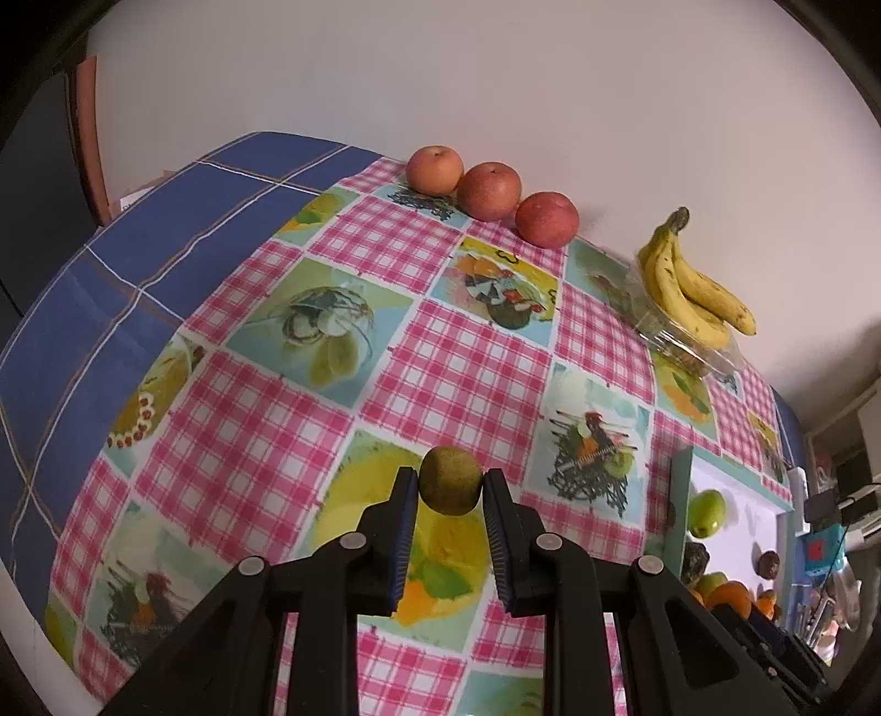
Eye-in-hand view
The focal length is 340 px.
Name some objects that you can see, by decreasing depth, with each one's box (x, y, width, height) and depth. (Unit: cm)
- red apple: [515, 192, 65, 57]; 34.1 cm
- red apple: [405, 145, 59, 51]; 34.0 cm
- red apple: [457, 162, 64, 59]; 33.7 cm
- clear plastic container: [624, 259, 120, 119]; 31.9 cm
- yellow banana: [637, 207, 53, 99]; 31.6 cm
- yellow banana: [655, 234, 74, 116]; 30.5 cm
- yellow banana: [672, 237, 84, 98]; 30.3 cm
- green apple: [688, 490, 38, 49]; 21.3 cm
- dark purple fruit: [681, 541, 29, 46]; 18.9 cm

